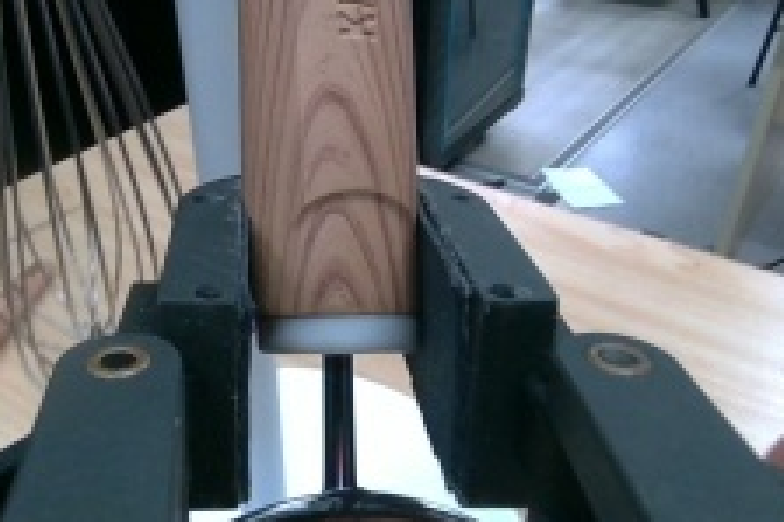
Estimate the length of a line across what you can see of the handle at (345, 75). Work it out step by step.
True size ≈ 2.2 cm
Edges: (244, 78), (412, 74)
Size in pixels = √((412 − 244)² + (78 − 74)²) = 168 px
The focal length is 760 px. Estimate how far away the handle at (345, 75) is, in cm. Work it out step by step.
Distance = focal length × true size / size in pixels = 760 × 2.2 / 168 = 10.0 cm
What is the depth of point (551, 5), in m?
3.09
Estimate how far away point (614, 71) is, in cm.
245.5
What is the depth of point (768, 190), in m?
1.64
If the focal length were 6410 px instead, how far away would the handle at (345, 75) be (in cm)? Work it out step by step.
Distance = focal length × true size / size in pixels = 6410 × 2.2 / 168 = 83.9 cm
